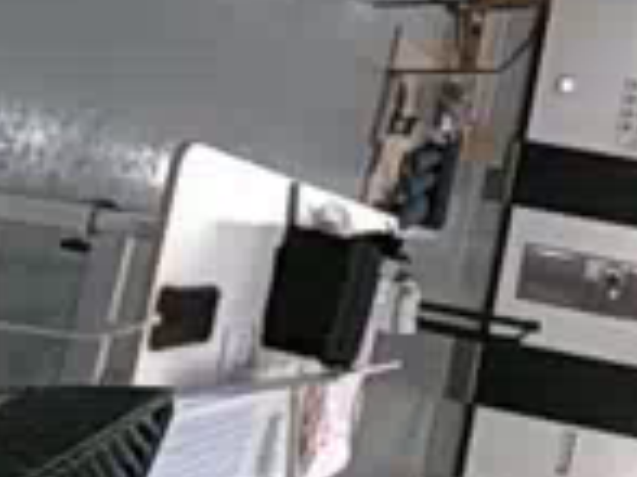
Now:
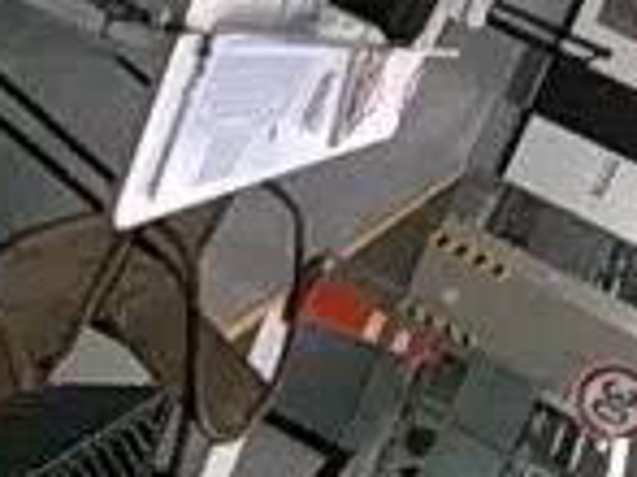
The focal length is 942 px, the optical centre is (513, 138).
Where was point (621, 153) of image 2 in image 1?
[575, 423]
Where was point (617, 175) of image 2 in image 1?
[577, 447]
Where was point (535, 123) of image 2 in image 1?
[481, 415]
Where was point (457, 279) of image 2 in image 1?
out of view
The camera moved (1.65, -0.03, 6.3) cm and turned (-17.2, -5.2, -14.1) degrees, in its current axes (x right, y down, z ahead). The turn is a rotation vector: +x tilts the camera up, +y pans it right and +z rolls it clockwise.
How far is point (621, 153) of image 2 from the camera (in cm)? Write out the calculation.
Same point in image 1: (575, 423)
Lens distortion: small
Without the rotation = (575, 423) rotated by (17.2, 5.2, 14.1) degrees = (622, 152)
Shift in x = 622 - 621 = 1 px, too small to triangulate
Depth ~ 924.9 cm
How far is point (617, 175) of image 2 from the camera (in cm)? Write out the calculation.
Same point in image 1: (577, 447)
Lens distortion: small
Without the rotation = (577, 447) rotated by (17.2, 5.2, 14.1) degrees = (618, 174)
Shift in x = 618 - 617 = 1 px, too small to triangulate
Depth ~ 929.9 cm
